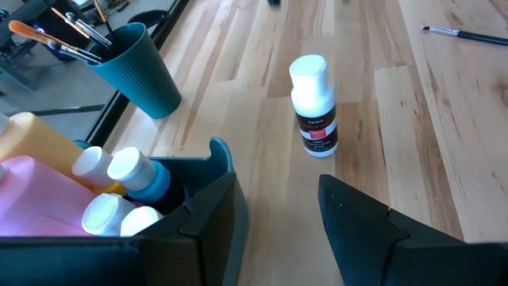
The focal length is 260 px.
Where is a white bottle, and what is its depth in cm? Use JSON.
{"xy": [313, 96], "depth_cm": 19.1}
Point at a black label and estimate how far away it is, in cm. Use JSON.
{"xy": [316, 123], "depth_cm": 21.0}
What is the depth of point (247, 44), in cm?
40.9
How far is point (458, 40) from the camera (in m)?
0.28
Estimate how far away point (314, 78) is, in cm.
18.0
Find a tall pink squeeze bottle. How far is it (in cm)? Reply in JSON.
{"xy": [44, 201], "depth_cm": 14.9}
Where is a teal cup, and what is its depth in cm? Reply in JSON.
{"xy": [135, 71], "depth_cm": 29.6}
